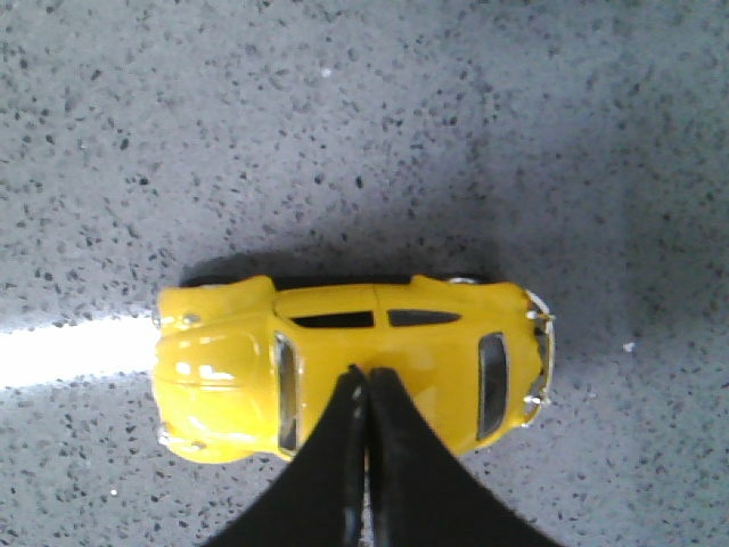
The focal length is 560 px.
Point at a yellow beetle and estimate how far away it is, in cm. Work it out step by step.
Pixel: (252, 353)
Edge pixels: (154, 372), (553, 358)
Size in the image = √((553 - 154)² + (372 - 358)²) = 399 px
Physical size ≈ 10.0 cm
Distance from the camera = focal length · physical size / size in the image = 560 · 10.0 / 399 = 14.0 cm
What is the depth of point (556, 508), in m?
0.182
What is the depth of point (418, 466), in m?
0.080
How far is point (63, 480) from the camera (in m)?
0.165
